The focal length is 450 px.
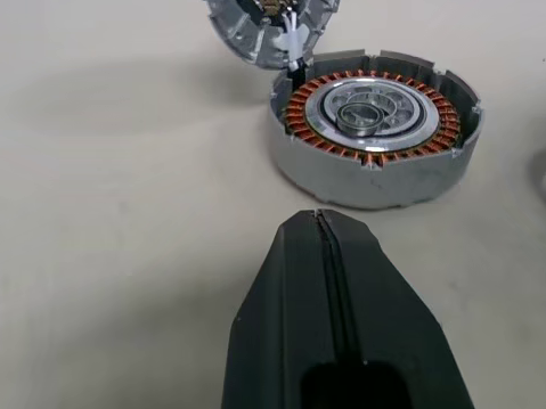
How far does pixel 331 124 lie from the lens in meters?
0.194

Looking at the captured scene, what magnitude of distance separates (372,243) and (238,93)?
0.192m

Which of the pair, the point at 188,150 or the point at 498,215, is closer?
the point at 498,215

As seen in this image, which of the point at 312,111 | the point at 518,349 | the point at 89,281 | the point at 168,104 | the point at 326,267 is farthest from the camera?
the point at 168,104

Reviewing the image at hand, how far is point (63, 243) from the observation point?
0.593 feet

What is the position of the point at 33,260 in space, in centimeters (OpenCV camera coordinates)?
(-9.2, 2.2, 17.5)

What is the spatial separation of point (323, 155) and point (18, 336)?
12.4cm

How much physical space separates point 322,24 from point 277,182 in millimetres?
90

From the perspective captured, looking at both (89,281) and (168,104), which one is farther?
(168,104)

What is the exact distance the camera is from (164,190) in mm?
201

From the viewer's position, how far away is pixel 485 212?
0.186m

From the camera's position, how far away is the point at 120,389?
13.9 cm

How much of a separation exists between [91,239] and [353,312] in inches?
5.64

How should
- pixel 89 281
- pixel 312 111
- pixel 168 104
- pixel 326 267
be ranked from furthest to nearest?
pixel 168 104 → pixel 312 111 → pixel 89 281 → pixel 326 267

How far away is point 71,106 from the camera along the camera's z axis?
0.252m

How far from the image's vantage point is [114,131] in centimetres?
23.4

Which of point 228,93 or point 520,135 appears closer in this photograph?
point 520,135

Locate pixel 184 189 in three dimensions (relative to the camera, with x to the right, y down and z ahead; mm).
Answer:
(-40, -7, 202)

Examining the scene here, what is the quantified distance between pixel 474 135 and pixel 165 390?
14.6 cm

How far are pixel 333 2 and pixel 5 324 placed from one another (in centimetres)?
20.5

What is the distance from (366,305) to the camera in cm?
6.7

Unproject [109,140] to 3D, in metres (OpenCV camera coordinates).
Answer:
(-0.083, -0.033, 0.229)

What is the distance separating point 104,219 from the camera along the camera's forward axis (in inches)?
7.47
